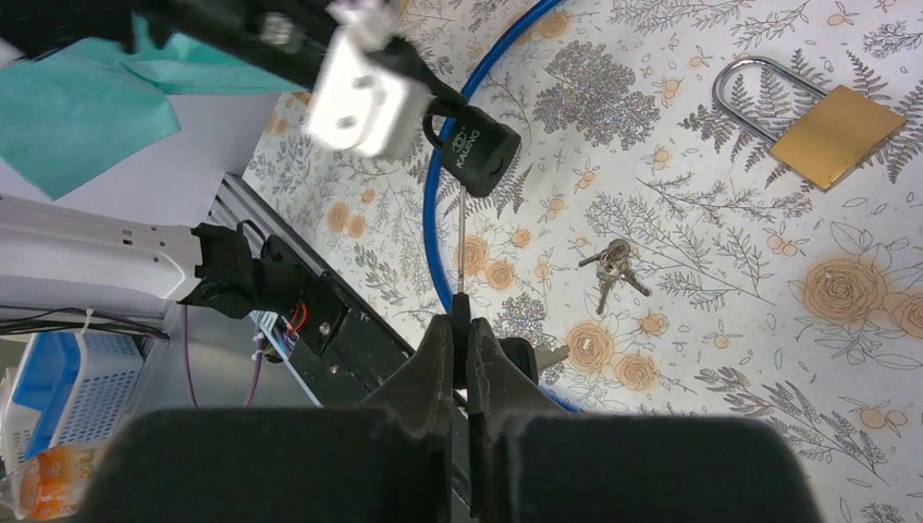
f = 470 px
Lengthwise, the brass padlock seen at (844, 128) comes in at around 11.8 centimetres.
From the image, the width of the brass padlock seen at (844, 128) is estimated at 5.7 centimetres.
